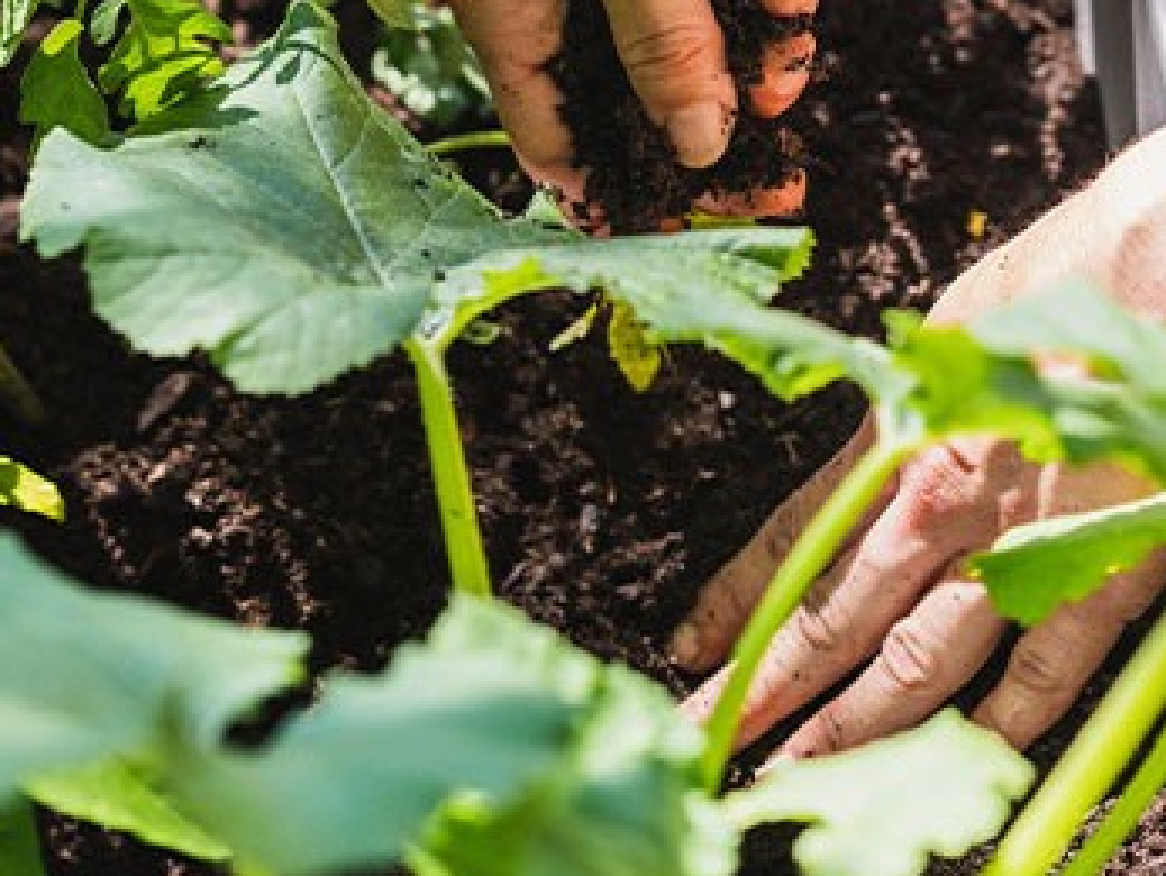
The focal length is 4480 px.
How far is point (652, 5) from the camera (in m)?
1.01
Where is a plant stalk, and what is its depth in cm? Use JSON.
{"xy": [1049, 820], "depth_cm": 88.3}
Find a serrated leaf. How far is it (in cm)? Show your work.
Position in the image: (362, 237)
Edges: (25, 197), (867, 352)
Size in the image = √((867 - 25)² + (352 - 197)²) = 856 px
Physical size ≈ 17.1 cm
Depth = focal length · physical size / size in the image = 4480 · 17.1 / 856 = 89.5 cm
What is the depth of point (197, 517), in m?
1.09
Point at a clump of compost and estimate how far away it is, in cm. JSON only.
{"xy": [749, 38], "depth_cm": 103.8}
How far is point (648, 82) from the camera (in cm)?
102.7
